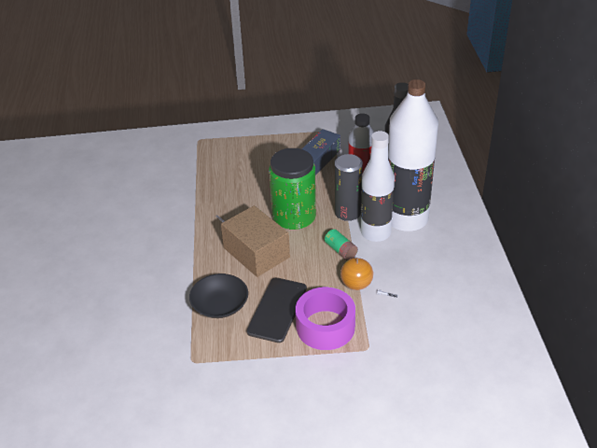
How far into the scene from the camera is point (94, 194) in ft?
5.851

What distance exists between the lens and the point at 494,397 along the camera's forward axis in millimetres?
1376

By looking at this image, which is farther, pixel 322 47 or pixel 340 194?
pixel 322 47

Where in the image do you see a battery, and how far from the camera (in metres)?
(340, 245), 1.606 metres

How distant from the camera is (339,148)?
1862 millimetres

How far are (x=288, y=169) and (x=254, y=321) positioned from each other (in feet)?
0.974

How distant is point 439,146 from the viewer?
1.874m

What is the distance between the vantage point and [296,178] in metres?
1.597

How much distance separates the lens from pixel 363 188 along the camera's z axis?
5.212 ft

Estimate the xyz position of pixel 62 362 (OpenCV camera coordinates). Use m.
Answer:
(-0.404, 0.237, 1.453)

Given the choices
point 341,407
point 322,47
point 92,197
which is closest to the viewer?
point 341,407

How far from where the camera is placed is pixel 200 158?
186.5cm

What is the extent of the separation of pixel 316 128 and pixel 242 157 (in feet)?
0.631

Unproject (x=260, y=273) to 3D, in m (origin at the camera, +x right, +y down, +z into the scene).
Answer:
(-0.071, 0.093, 1.591)

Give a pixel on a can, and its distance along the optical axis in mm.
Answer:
(348, 187), 1634 mm

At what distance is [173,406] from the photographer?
1.380 meters

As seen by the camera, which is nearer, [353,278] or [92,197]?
[353,278]

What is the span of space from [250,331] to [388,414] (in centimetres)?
28.4

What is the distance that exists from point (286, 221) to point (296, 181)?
0.338ft
